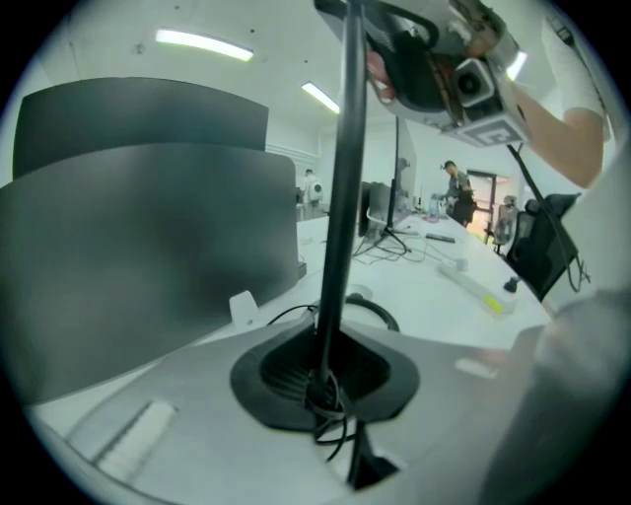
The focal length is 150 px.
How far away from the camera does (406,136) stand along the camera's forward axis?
398 mm

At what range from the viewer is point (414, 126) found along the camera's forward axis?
2795mm

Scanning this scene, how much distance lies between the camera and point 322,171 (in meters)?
4.52

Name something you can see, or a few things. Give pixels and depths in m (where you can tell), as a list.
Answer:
- dark monitor (149, 226)
- thin straight pole (342, 197): 0.069 m

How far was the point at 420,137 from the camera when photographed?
2.82 m

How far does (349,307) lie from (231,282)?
0.20 meters

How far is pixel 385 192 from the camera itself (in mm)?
585

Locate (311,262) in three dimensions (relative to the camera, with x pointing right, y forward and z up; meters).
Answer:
(-0.015, 0.436, -0.039)

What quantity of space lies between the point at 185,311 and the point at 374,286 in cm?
34.5

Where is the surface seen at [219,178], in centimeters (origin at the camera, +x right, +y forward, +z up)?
(-11.7, 15.1, 8.6)

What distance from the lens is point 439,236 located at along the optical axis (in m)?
0.68

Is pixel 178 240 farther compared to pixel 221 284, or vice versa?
pixel 221 284

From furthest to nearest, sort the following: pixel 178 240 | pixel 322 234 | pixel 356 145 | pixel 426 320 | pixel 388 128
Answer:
1. pixel 388 128
2. pixel 322 234
3. pixel 426 320
4. pixel 178 240
5. pixel 356 145

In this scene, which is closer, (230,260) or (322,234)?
(230,260)

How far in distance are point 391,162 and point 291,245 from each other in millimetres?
4492

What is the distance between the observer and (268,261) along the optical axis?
9.07 inches

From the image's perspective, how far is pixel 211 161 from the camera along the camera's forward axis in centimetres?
13.8

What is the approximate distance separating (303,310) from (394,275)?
0.26 metres
